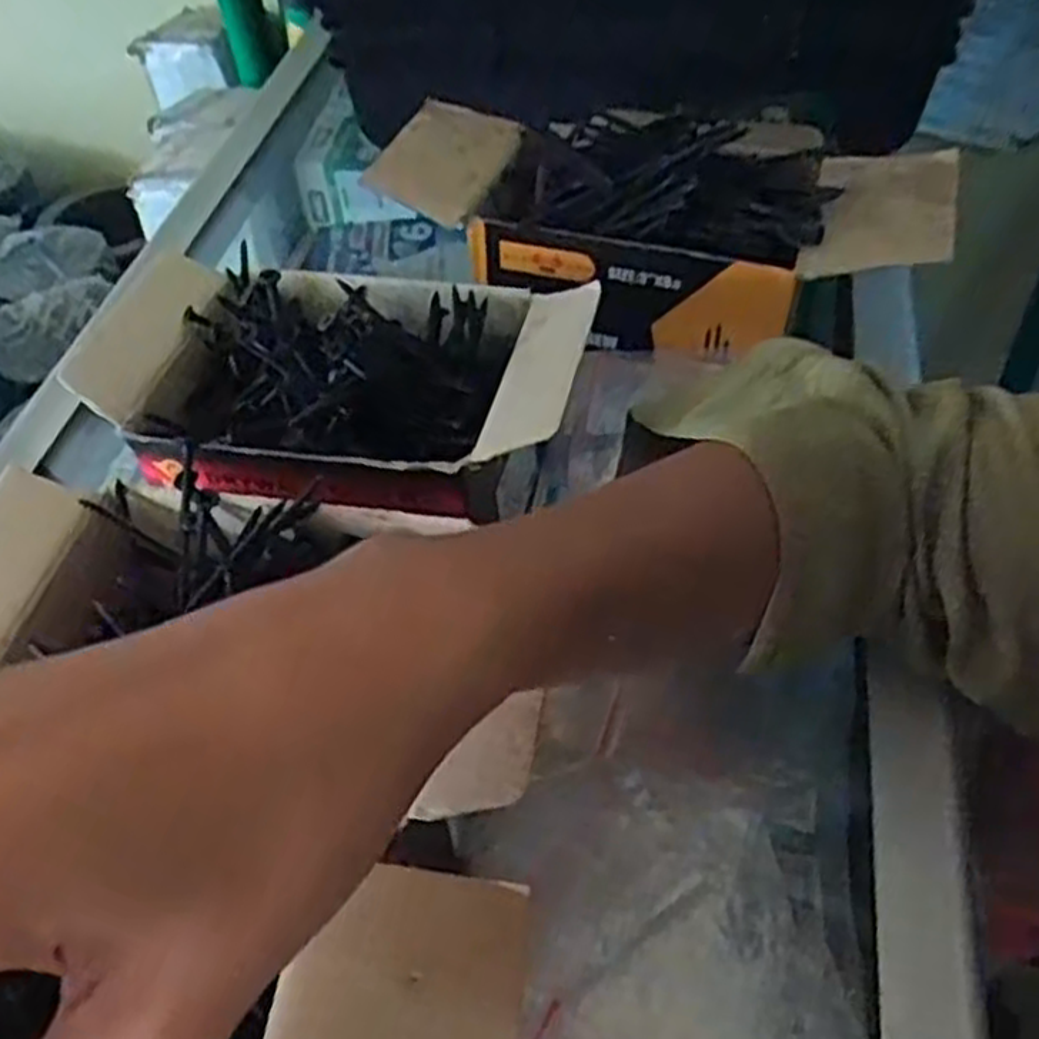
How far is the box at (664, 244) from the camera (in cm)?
41.6
